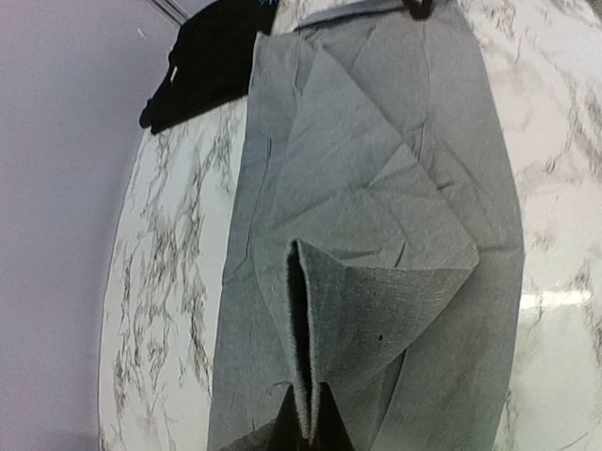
**Question:** Would you say point (43, 176) sits under 90cm away from the camera? Yes or no?
**Answer:** Yes

**Question:** Which one is closer up, point (483, 159) or point (397, 330)?
**Answer:** Point (397, 330)

**Question:** Depth estimate for point (301, 52), please. (in cm)
**Answer:** 34.2cm

**Question:** Okay, point (257, 16) versus point (177, 238): which one's closer to the camera?
**Answer:** Point (177, 238)

**Question:** please estimate depth for point (446, 218)
(in cm)
**Answer:** 21.9cm

